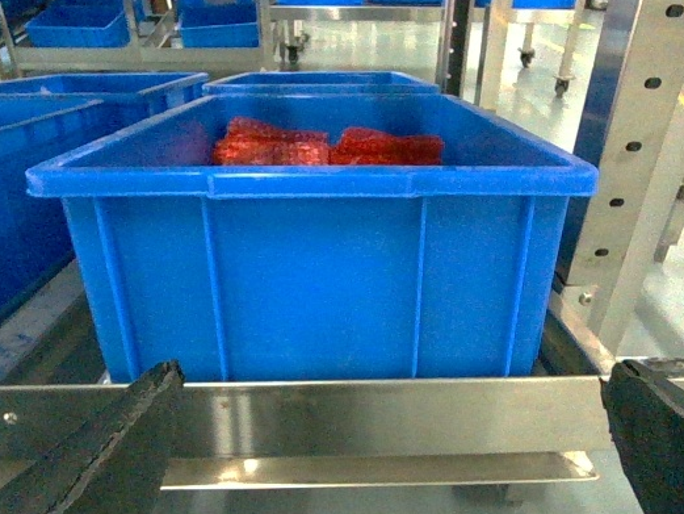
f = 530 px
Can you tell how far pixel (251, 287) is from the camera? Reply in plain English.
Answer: Depth: 0.343 m.
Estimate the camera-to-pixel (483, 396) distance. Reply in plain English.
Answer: About 0.371 m from the camera.
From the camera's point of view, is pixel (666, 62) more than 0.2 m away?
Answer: yes
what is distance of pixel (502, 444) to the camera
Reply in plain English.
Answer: About 0.388 m from the camera.
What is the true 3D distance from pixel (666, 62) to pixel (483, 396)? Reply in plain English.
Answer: 0.276 m or so.
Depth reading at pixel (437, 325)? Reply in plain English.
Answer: Somewhere near 0.359 m.
